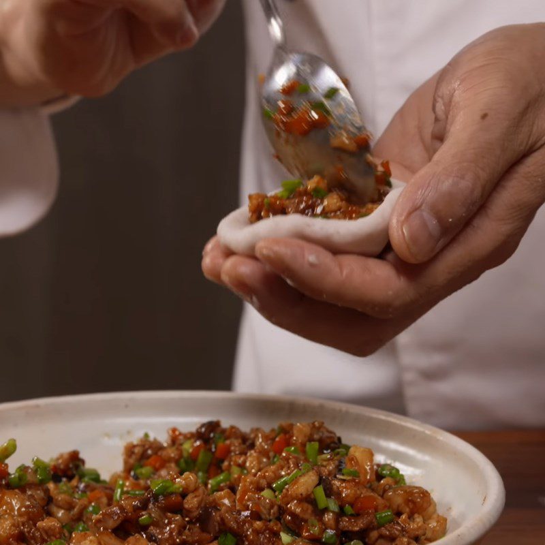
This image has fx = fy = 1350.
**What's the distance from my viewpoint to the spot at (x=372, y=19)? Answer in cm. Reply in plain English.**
The camera is separated from the spot at (x=372, y=19) by 77.3 cm.

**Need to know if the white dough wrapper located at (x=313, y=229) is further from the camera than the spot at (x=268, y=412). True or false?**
False.

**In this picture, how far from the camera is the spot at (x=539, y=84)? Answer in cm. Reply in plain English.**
The estimated depth of the spot at (x=539, y=84) from the camera is 57.9 cm.

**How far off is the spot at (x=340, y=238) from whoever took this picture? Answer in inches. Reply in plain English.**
The distance from the camera to the spot at (x=340, y=238) is 21.7 in.

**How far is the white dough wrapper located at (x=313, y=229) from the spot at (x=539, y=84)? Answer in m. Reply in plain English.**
The straight-line distance between the white dough wrapper located at (x=313, y=229) and the spot at (x=539, y=84) is 0.120 m.

